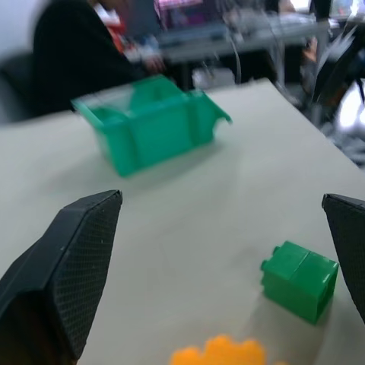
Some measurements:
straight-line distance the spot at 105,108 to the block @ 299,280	35.2 cm
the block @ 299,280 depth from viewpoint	18.2 cm
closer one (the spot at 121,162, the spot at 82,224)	the spot at 82,224
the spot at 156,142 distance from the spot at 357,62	24.1 cm
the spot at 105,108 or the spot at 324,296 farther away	the spot at 105,108
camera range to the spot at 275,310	19.9 cm
